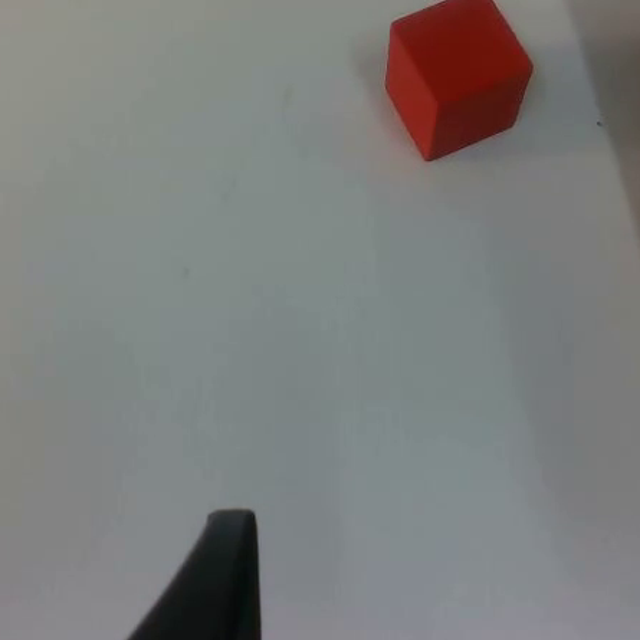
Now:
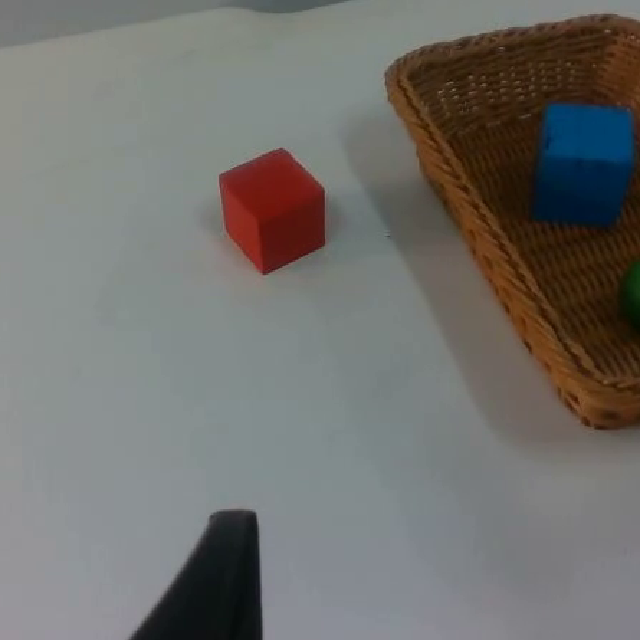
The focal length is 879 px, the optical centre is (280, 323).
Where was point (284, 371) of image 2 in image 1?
[439, 307]
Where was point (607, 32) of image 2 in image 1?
out of view
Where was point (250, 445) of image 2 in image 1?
[388, 402]
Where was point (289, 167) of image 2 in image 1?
[489, 22]
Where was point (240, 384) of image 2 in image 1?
[384, 317]
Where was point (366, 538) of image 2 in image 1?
[513, 550]
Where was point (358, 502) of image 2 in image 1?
[511, 501]
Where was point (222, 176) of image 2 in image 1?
[396, 24]
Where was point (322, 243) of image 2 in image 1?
[512, 123]
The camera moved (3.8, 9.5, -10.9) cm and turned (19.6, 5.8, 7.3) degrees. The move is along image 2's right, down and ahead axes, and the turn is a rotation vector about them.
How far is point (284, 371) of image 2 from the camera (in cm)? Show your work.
Match in image 1: (439, 307)
Lens distortion: small
Corrected for the turn = (439, 307) rotated by (-19.6, -5.8, -7.3) degrees = (370, 600)
Parallax in y = 600 - 371 = 229 px
Pixels from centre = 600 - 323 = 277 px
Depth = (focal length * move down - pixels from centre * move ahead) / parallax = (879 * 9.5 - 277 * (-10.9)) / 229 = (8350.5 - (-3019.3)) / 229 = 11369.8 / 229 = 49.6 cm
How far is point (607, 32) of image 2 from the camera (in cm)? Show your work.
Match in image 1: out of view, so can't triangulate
Depth by eye: about 59.8 cm
